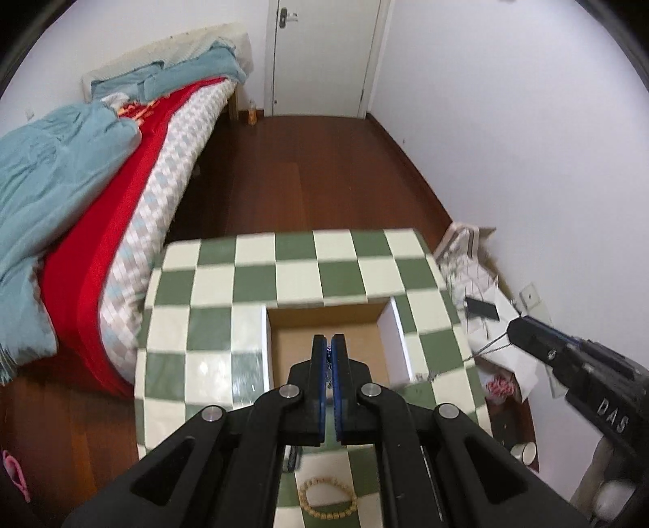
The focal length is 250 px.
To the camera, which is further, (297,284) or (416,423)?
(297,284)

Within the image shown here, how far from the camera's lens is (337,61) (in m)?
1.46

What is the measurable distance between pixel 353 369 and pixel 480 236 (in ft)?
2.98

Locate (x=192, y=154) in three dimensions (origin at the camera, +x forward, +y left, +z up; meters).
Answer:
(0.669, 0.444, 0.401)

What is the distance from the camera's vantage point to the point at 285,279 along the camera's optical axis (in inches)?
16.31

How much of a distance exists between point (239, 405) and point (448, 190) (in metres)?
1.28

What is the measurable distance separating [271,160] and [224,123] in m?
0.84

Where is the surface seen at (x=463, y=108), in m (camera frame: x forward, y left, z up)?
(0.857, -0.653, 0.798)

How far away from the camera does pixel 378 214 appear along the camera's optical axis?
119.4cm

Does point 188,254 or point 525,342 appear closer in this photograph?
point 525,342

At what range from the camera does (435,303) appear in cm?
42.1

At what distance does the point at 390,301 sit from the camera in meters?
0.33

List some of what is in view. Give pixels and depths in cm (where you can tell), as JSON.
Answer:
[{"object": "thin silver chain", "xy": [487, 349]}, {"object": "green-and-cream checked cloth", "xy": [292, 260], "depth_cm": 43.8}, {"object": "bed", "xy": [105, 197]}, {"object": "open cardboard box", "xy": [329, 325], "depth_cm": 36.9}]

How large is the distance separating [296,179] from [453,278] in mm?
948

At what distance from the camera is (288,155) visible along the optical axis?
1.42m

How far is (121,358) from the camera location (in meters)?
0.31

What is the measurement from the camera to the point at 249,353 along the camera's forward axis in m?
0.34

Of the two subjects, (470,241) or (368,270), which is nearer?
(368,270)
